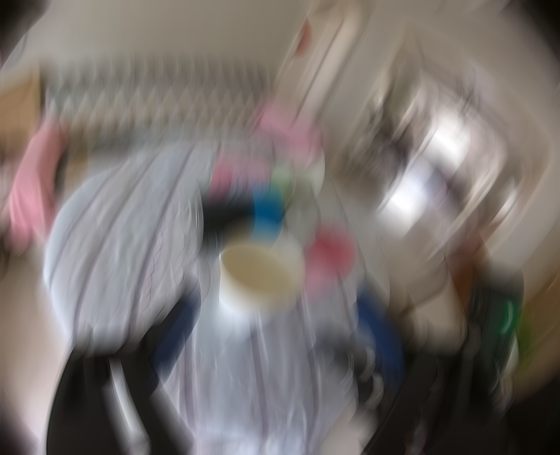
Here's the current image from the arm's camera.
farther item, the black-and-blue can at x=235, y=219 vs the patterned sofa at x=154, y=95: patterned sofa
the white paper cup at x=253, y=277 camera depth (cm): 16.5
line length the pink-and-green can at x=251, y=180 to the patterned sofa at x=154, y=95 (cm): 112.0
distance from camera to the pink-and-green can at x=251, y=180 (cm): 30.7
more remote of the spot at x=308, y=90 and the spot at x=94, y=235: spot at x=308, y=90
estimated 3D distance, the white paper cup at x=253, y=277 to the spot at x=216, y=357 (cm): 9.6
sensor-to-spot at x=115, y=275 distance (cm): 18.7
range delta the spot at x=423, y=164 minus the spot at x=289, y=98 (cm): 234.5
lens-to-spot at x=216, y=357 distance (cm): 17.6
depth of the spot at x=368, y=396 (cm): 8.1
